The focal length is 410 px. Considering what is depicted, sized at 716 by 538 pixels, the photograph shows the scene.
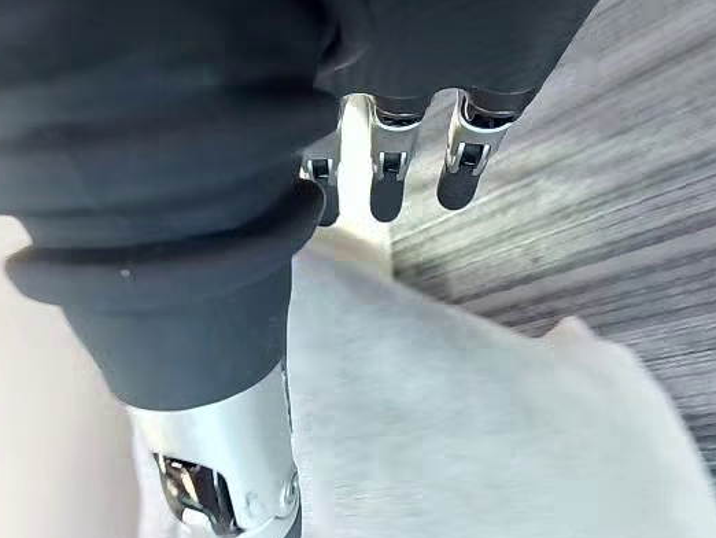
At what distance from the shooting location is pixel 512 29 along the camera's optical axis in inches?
2.62

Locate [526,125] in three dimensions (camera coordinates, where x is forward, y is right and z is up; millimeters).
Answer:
(465, 176, 150)

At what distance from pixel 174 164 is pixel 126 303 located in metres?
0.02

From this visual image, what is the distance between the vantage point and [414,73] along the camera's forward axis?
0.249ft

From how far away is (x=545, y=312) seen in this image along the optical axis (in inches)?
15.26

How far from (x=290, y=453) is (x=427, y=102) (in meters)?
0.10

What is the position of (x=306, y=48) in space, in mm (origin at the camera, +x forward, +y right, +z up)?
(51, -6, 26)

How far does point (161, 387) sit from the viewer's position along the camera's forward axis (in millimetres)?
62

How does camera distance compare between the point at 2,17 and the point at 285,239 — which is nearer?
the point at 2,17

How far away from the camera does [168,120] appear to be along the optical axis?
0.139ft

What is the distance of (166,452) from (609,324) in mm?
369

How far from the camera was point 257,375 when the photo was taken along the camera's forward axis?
0.07 metres

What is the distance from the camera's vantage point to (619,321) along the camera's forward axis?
34.8 centimetres

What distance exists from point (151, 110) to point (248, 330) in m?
0.03

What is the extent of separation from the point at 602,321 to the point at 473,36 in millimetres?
350

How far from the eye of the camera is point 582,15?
2.77 inches

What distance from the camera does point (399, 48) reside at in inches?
2.71

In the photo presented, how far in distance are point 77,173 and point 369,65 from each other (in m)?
0.05

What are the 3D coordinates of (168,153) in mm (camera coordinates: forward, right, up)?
(43, -20, 12)

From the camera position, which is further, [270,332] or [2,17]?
[270,332]
